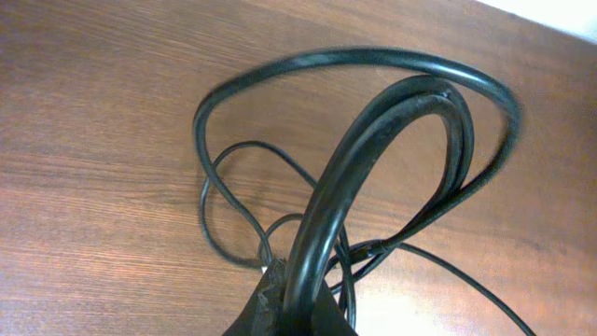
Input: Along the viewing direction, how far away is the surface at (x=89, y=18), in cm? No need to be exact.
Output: 34 cm
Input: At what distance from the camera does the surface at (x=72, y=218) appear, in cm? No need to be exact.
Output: 29 cm
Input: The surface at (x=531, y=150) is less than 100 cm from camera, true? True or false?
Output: true
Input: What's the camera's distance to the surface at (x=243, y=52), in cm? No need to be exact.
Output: 38 cm
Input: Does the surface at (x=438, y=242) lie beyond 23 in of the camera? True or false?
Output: false
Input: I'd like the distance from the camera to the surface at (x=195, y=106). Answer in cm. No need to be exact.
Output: 35 cm
